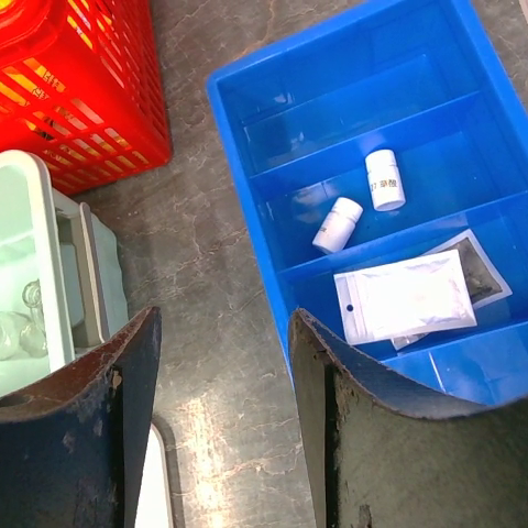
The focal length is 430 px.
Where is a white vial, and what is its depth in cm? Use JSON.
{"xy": [337, 228], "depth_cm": 35.3}
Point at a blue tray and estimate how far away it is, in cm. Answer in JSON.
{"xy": [403, 76], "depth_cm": 38.5}
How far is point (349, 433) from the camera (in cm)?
7.8
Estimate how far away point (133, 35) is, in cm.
38.4
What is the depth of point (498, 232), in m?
0.34
